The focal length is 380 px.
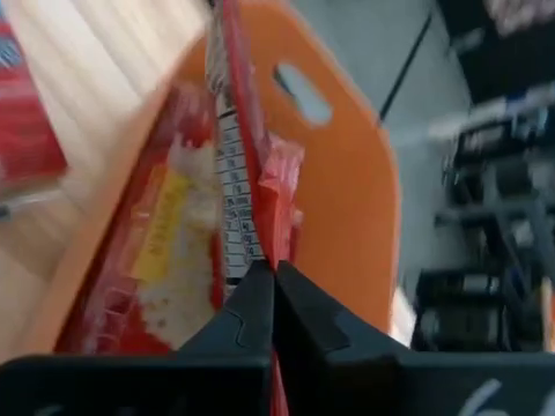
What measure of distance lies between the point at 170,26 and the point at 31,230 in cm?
21.4

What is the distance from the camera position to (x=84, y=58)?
25.1cm

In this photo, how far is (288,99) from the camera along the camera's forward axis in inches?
11.07

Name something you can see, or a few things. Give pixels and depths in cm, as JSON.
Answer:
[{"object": "popcorn bag", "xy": [239, 173], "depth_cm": 11.6}]

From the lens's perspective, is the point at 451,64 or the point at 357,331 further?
the point at 451,64

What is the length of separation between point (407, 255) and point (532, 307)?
85.4cm

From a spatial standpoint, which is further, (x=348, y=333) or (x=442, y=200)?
(x=442, y=200)

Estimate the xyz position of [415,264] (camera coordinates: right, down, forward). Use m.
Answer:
(0.984, 0.404, 2.803)

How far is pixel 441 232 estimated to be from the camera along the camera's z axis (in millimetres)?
3298

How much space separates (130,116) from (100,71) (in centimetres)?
3.7

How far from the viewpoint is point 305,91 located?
0.896ft

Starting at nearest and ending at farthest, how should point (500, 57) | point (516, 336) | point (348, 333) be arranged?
point (348, 333)
point (516, 336)
point (500, 57)

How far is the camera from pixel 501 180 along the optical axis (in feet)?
11.003

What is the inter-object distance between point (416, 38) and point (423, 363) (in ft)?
13.916

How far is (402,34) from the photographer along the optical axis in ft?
11.390

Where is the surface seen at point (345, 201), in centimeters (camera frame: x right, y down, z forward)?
(5.3, -0.5, 30.9)

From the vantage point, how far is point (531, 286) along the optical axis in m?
2.975

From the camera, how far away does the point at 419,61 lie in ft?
11.810
